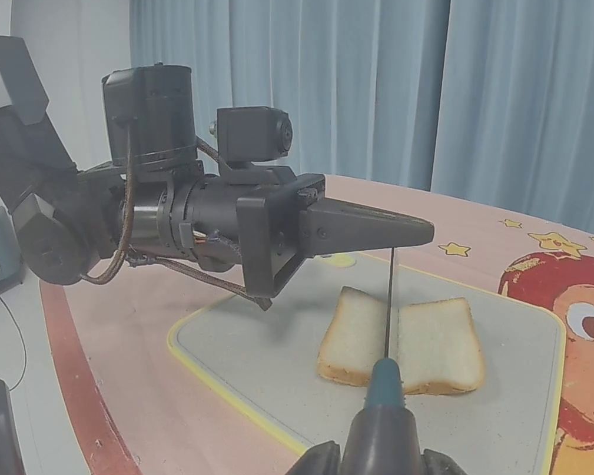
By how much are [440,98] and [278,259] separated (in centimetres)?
95.2

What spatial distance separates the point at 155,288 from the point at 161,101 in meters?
0.185

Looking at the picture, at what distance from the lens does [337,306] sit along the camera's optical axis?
21.5 cm

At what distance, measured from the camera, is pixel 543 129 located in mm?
735

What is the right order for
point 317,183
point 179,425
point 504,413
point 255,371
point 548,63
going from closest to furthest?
point 504,413 < point 179,425 < point 255,371 < point 317,183 < point 548,63

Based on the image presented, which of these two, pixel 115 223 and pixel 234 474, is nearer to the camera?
pixel 234 474

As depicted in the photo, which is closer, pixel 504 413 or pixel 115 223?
pixel 504 413

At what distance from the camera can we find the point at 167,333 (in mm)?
230

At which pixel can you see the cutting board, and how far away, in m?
[252, 367], 0.183 m

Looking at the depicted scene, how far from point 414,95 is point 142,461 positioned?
1.102m

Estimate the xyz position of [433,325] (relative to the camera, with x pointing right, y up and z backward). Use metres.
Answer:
(0.088, -0.057, -0.180)

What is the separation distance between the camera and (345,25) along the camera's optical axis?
108.8cm

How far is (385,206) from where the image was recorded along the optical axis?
0.474m

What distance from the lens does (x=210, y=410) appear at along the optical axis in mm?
158

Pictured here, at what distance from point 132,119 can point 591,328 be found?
0.358 meters

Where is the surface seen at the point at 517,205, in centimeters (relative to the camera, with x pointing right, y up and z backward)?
(69.9, 13.3, -83.2)

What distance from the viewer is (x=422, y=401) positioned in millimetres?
138

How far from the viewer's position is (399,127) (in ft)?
3.432
